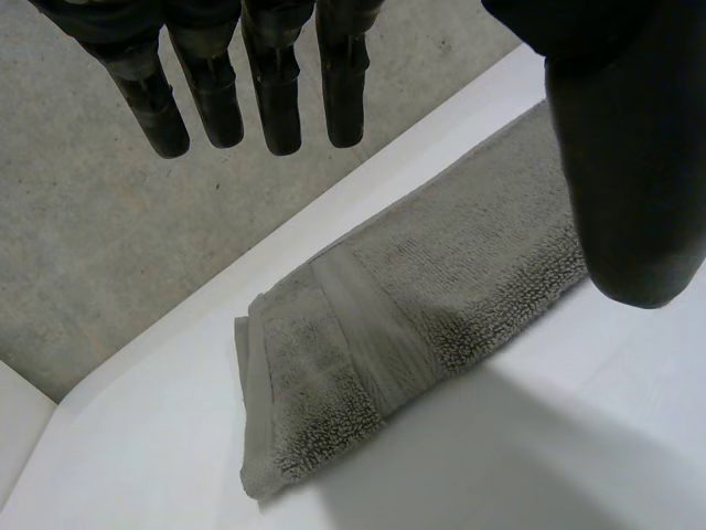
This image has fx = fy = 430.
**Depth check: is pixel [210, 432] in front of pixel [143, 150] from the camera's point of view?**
Yes.

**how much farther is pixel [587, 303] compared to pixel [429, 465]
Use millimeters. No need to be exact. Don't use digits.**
Twenty-six millimetres.

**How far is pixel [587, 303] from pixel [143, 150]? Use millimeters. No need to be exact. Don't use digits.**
Five hundred sixty-six millimetres.

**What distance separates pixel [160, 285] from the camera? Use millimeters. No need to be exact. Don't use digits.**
Six hundred sixteen millimetres.

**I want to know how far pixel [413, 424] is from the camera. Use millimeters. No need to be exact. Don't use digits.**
One hundred eighty-eight millimetres.

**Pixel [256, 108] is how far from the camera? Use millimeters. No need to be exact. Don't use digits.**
Six hundred ten millimetres.

